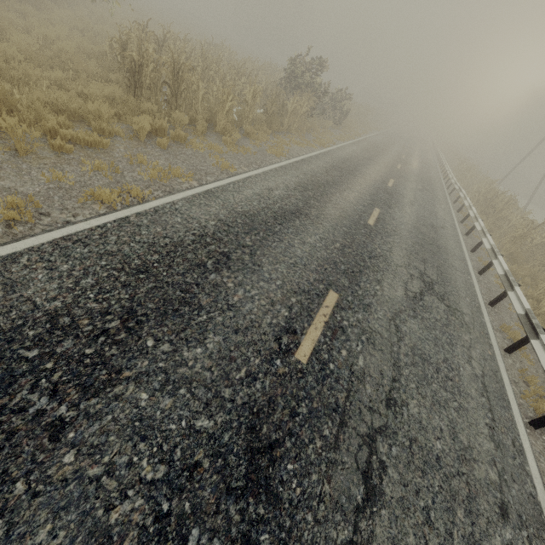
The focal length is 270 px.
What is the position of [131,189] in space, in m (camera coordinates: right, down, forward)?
(-2.77, -1.63, 5.36)

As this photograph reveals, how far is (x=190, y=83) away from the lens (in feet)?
31.3

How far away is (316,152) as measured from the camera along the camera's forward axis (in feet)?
41.8

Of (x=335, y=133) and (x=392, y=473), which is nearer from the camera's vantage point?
(x=392, y=473)

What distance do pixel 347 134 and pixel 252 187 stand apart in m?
16.7

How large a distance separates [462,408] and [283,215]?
4.91 m

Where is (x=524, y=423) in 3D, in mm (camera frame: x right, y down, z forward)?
(4195, 2520, 4543)

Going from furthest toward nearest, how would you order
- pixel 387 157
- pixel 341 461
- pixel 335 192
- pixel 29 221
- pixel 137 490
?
pixel 387 157 > pixel 335 192 > pixel 29 221 > pixel 341 461 > pixel 137 490

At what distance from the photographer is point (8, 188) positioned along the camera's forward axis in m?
4.17

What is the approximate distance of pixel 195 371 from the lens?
9.59ft

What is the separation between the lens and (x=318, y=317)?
428 cm

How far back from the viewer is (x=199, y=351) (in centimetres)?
311

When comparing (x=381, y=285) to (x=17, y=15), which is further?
(x=17, y=15)

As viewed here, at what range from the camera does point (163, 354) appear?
293 centimetres

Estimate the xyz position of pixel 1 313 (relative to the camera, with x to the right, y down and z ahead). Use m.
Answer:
(-2.66, 0.41, 2.68)

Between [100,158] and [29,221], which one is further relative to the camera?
[100,158]

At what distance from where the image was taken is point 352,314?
4.65m

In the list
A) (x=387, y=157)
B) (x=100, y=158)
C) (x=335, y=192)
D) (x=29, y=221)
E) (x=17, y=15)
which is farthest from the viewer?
(x=387, y=157)

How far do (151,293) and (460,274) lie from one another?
8.62 m
